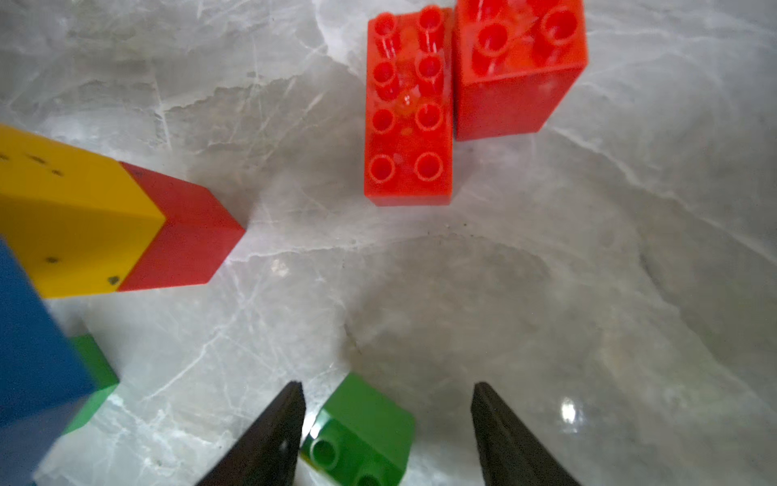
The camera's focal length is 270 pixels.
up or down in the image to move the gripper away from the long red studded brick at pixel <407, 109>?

down

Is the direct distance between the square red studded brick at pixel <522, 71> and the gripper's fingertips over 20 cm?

no

